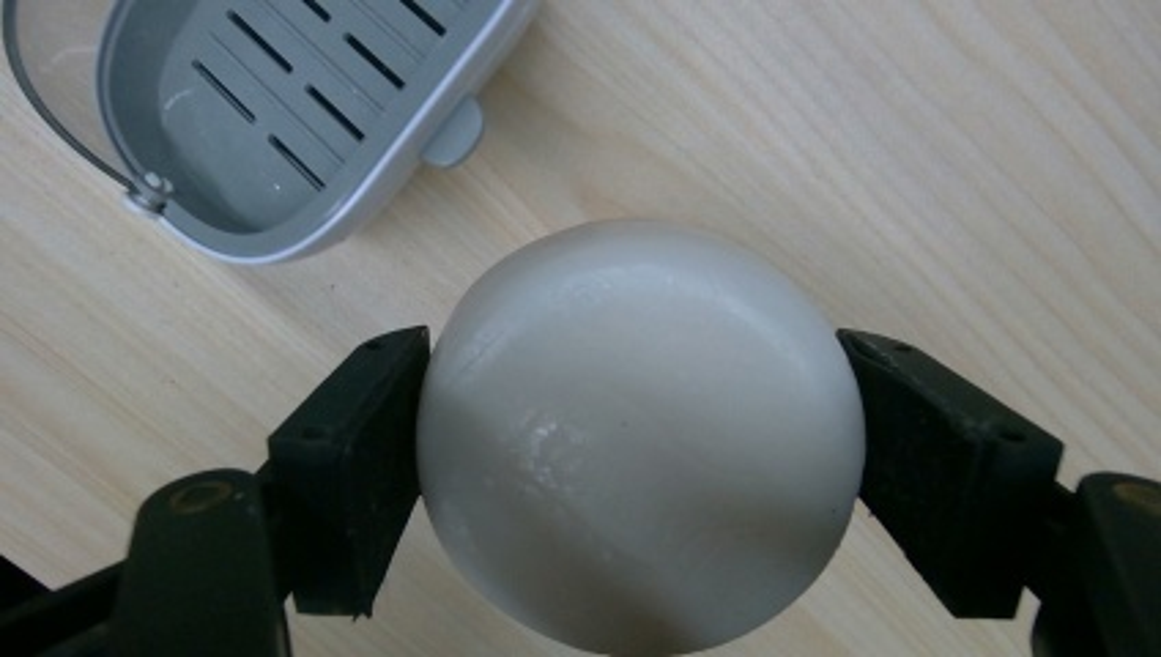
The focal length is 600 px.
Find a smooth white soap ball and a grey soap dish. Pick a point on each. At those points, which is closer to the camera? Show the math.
Smooth white soap ball: at (642, 406), depth ≈ 7.2 cm
Grey soap dish: at (264, 110), depth ≈ 15.6 cm
Depths: 7.2 < 15.6
Answer: smooth white soap ball
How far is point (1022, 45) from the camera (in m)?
0.184
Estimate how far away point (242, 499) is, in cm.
6.3
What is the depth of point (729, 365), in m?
0.072
